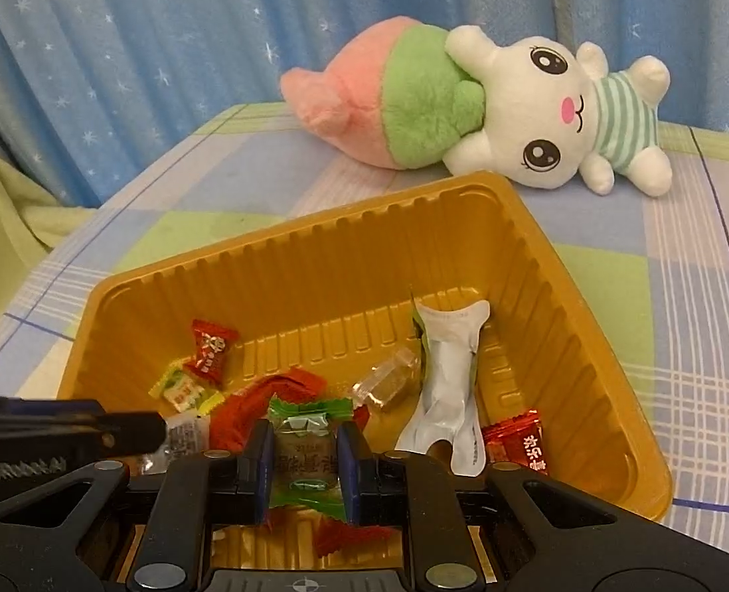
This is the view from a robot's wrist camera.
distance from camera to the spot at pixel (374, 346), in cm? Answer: 30 cm
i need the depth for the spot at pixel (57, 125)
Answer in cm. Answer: 95 cm
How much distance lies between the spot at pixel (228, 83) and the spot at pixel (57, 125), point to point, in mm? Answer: 544 mm
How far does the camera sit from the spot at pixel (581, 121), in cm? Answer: 34 cm
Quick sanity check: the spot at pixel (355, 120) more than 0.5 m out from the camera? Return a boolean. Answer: false
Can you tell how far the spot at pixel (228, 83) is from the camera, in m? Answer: 0.74 m
